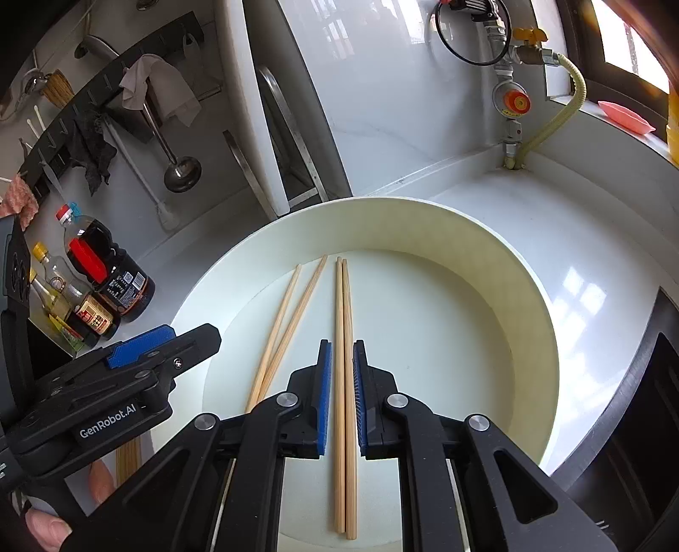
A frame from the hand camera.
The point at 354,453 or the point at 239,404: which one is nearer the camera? point at 354,453
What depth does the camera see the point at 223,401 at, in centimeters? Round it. 20
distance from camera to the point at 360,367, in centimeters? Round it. 10
